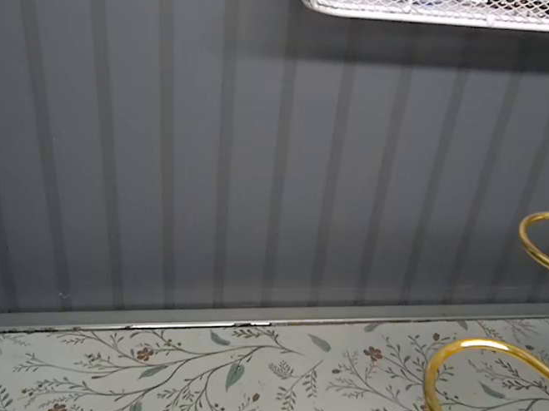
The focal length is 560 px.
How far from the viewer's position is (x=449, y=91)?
0.546 m

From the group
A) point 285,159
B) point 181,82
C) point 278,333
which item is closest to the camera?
point 181,82

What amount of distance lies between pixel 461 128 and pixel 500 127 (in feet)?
0.137

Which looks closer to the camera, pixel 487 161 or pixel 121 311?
pixel 487 161

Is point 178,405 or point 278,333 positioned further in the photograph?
point 278,333

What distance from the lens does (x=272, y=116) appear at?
54.2 centimetres

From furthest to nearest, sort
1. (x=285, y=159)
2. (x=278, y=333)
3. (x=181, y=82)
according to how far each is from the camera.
(x=278, y=333)
(x=285, y=159)
(x=181, y=82)

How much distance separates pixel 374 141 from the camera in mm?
567

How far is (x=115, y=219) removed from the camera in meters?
0.587

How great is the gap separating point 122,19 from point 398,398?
423 millimetres

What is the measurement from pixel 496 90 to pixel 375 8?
243mm

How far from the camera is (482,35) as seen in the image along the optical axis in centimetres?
51.8

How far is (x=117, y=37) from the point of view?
48.4cm

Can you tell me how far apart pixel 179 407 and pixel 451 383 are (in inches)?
10.79

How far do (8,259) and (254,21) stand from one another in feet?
1.158

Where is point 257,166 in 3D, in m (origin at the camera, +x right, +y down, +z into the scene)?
(-0.017, -0.038, 0.570)

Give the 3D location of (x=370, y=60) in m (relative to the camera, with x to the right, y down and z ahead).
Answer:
(0.091, -0.129, 0.520)

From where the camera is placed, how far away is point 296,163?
57.3 centimetres

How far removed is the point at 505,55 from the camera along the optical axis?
0.531m

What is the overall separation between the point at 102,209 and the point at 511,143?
43.2 centimetres

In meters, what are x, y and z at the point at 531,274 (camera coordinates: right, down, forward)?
(0.316, 0.077, 0.693)

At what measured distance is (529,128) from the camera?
57.8 cm

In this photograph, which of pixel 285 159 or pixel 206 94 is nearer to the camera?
pixel 206 94
